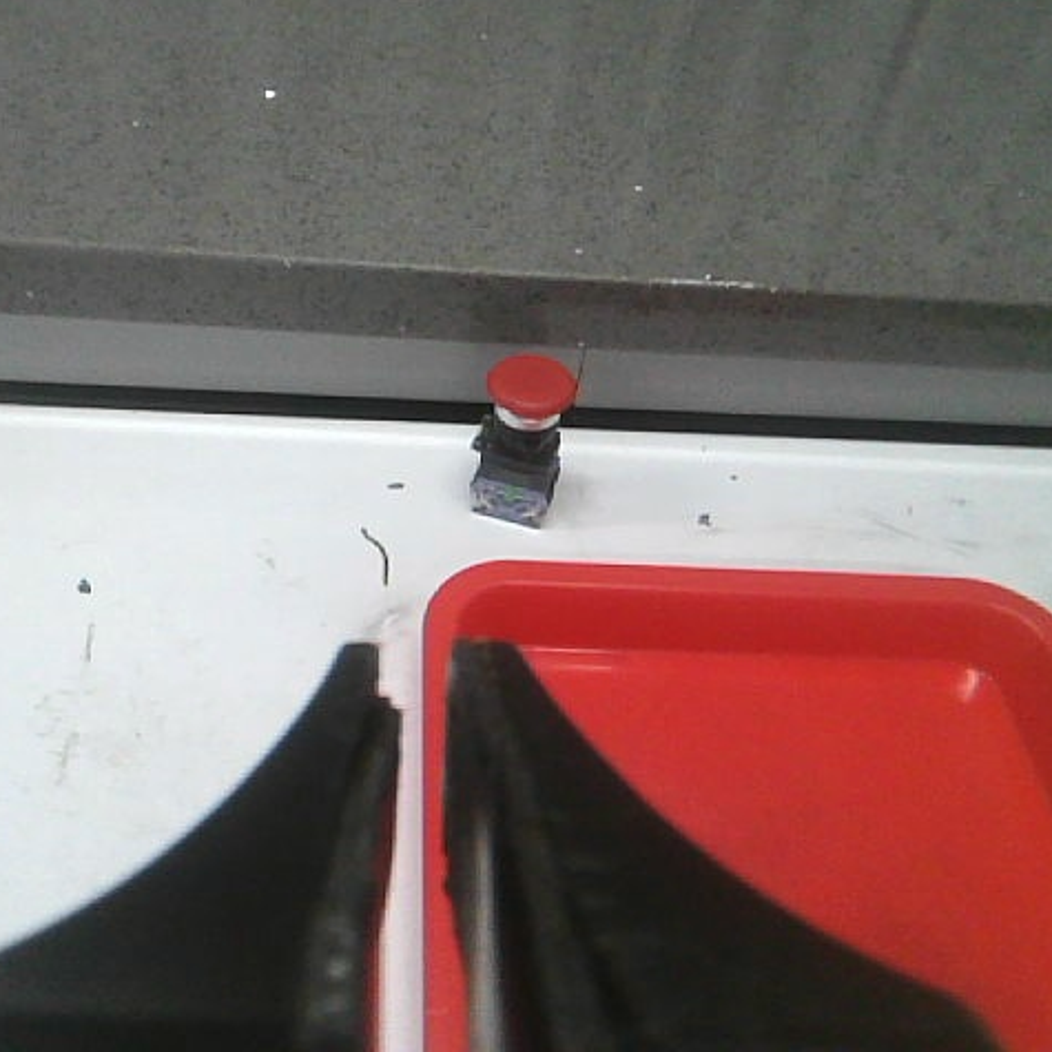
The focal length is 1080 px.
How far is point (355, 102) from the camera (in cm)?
58.8
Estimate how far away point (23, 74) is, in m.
0.583
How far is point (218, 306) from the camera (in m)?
0.496
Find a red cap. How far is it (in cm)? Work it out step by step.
Position in the image: (530, 386)
Endpoints: (488, 387), (576, 387)
Apparent span = 576 - 488 = 88 px
True span ≈ 3.8 cm
Depth = focal length · true span / apparent span = 1080 · 3.8 / 88 = 46.6 cm
